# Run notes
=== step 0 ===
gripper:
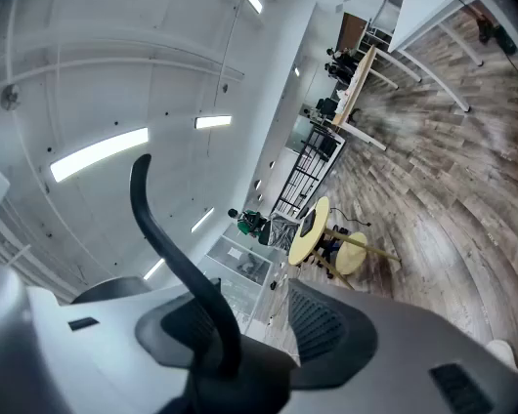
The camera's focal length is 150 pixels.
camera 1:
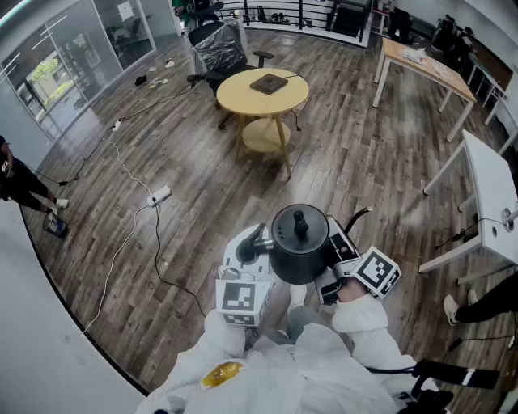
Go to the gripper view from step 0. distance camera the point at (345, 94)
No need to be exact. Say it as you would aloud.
Six feet.
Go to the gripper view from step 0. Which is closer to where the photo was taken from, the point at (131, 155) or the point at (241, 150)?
The point at (131, 155).
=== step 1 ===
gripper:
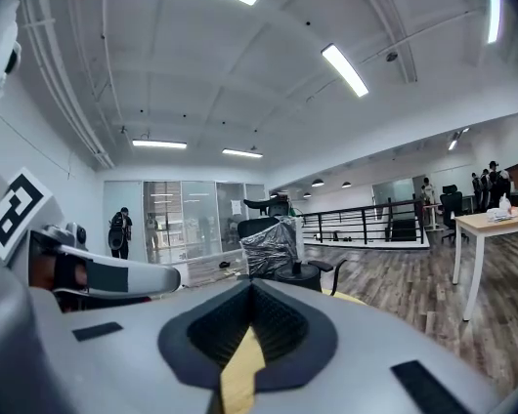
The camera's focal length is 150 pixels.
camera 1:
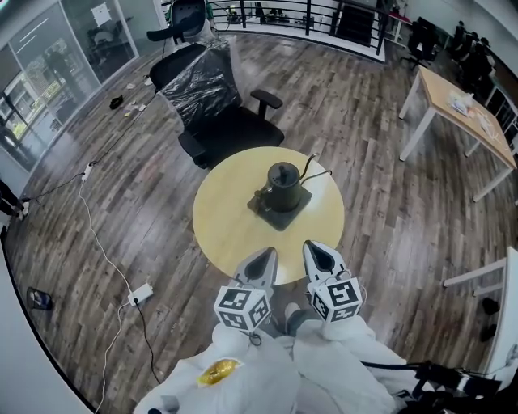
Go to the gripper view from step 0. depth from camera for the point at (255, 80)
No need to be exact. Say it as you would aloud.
Twelve feet.
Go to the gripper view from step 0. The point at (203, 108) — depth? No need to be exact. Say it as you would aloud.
Eleven feet.
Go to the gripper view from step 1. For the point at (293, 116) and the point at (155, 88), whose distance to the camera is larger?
The point at (293, 116).
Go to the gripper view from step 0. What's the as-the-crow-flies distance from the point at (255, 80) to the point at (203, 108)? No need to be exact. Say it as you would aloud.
Six feet.
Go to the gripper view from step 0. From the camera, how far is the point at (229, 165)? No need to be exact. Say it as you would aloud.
Eighteen feet.
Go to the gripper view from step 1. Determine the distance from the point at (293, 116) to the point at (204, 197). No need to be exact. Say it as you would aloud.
Twelve feet.
